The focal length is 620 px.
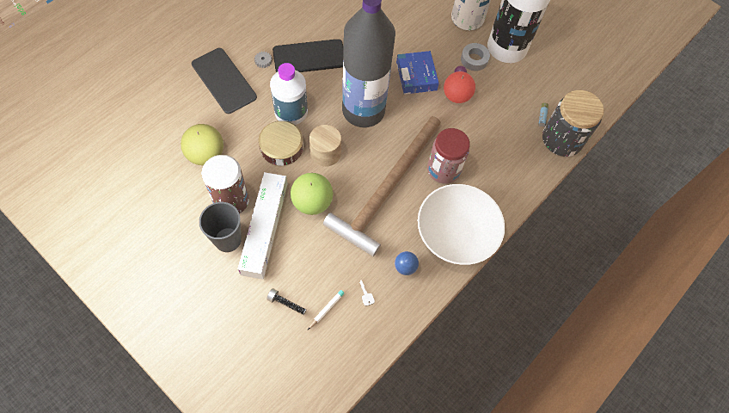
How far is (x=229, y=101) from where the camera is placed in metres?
1.254

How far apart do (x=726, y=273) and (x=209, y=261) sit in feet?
5.528

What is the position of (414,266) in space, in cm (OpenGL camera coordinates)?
(8.8, -10.5, -109.5)

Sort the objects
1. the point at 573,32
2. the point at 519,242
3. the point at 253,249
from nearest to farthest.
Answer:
the point at 253,249
the point at 573,32
the point at 519,242

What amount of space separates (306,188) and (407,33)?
1.521ft

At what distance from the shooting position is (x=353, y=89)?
114.3 cm

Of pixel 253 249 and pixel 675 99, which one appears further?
pixel 675 99

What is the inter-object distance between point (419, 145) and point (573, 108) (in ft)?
0.957

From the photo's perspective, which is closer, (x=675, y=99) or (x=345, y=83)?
(x=345, y=83)

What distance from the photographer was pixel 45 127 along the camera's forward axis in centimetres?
121.9

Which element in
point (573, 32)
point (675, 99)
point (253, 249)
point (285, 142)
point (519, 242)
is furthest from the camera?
point (675, 99)

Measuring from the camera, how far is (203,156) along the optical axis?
45.20 inches

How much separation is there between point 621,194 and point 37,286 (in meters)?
1.880

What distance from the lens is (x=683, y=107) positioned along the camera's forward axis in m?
2.254

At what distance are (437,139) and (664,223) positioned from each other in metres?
0.844

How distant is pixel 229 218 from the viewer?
1.109 m

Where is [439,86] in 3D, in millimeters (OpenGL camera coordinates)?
(157, 250, -1301)

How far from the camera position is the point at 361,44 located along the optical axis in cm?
103.3

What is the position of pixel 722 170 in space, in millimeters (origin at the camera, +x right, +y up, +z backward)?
(834, 83, -1452)

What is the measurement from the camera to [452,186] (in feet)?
3.787

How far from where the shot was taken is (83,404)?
1.742 m

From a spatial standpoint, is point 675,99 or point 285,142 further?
point 675,99

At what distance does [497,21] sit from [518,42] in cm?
6.1
